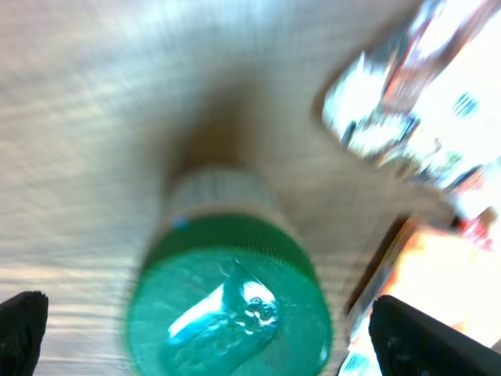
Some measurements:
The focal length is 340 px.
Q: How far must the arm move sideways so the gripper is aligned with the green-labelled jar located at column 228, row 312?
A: 6 millimeters to the right
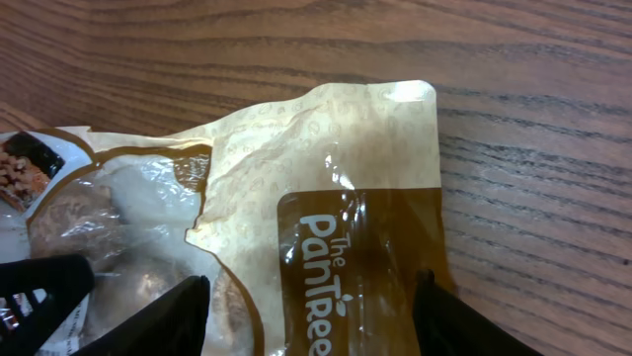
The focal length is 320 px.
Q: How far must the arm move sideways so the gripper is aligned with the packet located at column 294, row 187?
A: 7 millimeters to the left
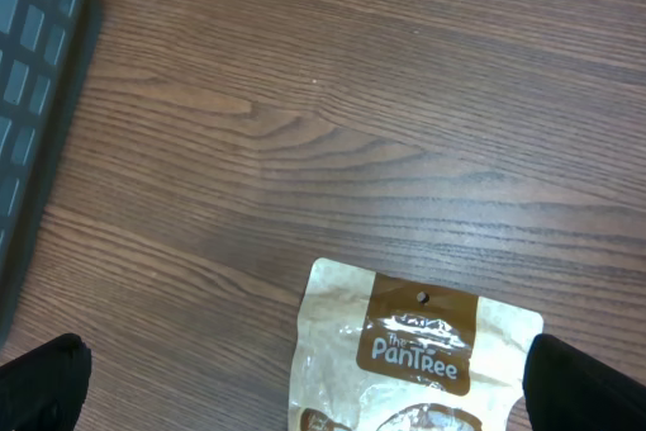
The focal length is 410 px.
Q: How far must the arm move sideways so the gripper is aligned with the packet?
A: 71 millimeters to the right
